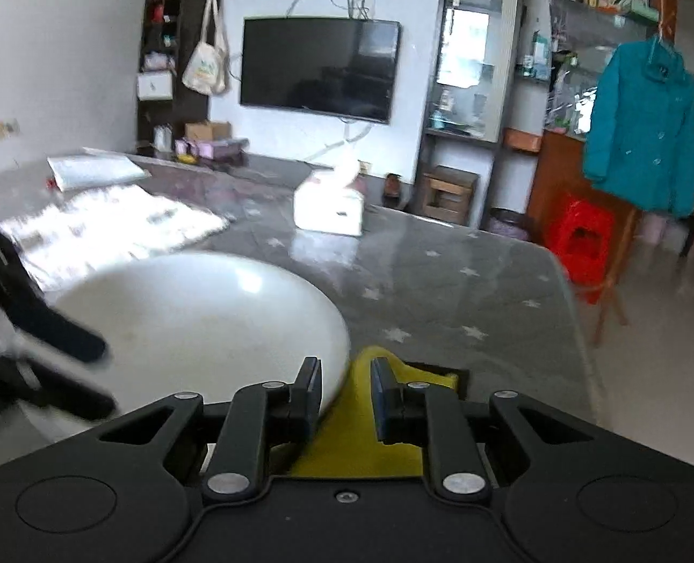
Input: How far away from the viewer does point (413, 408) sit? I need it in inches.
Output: 3.5
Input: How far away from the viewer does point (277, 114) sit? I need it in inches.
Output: 100.8
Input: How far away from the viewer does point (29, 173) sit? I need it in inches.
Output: 26.8
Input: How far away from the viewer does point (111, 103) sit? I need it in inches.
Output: 88.3
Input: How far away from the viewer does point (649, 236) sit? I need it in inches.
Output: 123.9
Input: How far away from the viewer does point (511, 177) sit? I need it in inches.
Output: 84.6
